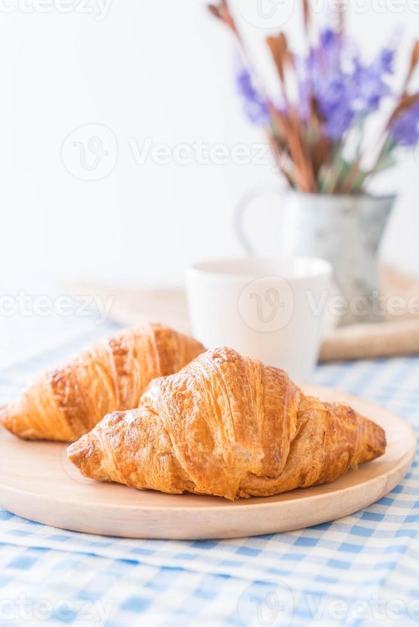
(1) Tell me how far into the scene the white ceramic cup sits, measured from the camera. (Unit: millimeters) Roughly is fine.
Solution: Roughly 684 millimeters.
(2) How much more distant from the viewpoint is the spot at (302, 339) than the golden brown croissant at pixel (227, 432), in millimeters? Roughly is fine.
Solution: Roughly 176 millimeters.
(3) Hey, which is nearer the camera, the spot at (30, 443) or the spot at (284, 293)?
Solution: The spot at (30, 443).
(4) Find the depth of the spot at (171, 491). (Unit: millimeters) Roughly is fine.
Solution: Roughly 531 millimeters.
